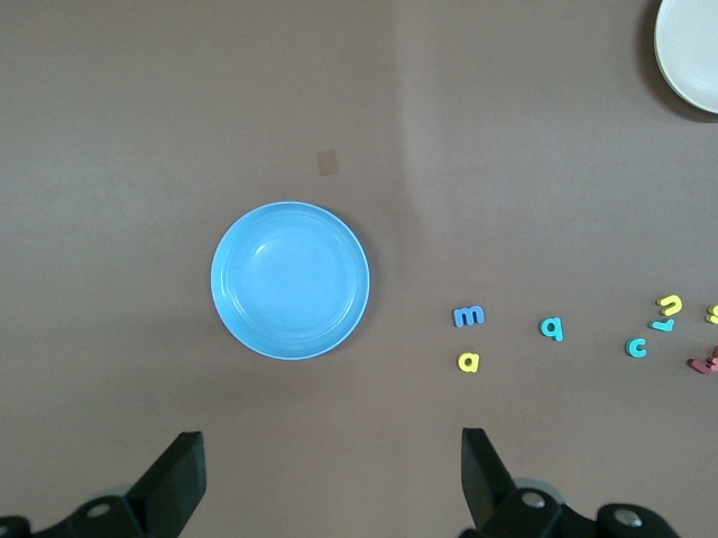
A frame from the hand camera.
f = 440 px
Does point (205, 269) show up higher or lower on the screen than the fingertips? Higher.
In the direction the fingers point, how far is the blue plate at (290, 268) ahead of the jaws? About 39.8 centimetres.
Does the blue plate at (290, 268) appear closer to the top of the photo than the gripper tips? Yes.
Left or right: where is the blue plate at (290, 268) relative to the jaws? Left.
